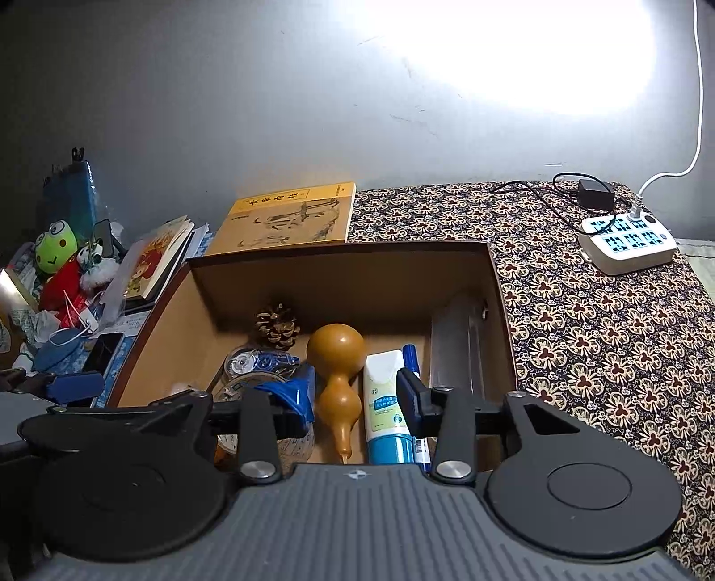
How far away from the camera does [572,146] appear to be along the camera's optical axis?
492mm

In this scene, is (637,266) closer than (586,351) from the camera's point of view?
No

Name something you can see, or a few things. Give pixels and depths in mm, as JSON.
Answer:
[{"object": "wooden gourd", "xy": [335, 374], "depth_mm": 298}, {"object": "white tube", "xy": [383, 402], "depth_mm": 281}, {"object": "blue pen", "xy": [410, 357], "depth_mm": 320}, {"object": "black adapter", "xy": [593, 191], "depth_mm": 442}, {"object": "white power strip", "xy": [627, 242], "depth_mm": 348}, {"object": "yellow book", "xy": [294, 217], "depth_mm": 551}]

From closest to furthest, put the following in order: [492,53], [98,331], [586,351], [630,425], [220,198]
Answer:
[630,425], [586,351], [492,53], [98,331], [220,198]

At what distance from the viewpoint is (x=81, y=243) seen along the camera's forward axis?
1.849 ft

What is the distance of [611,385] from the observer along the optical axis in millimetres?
260

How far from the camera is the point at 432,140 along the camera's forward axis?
0.53 m

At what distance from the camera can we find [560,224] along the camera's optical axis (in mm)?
452

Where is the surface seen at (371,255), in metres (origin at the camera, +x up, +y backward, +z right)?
(0.033, -0.309, 0.012)

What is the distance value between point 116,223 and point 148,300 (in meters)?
0.36

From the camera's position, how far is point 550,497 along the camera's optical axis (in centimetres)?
4.3

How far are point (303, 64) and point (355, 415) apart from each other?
52.2 cm

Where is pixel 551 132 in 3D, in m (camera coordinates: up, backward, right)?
(0.290, -0.484, 0.351)

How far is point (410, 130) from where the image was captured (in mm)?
526

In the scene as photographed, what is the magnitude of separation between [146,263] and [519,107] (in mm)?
734

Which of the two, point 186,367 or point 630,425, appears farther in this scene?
point 186,367

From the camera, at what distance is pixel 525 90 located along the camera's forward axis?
44.2cm

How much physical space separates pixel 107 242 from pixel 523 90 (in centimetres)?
85.5
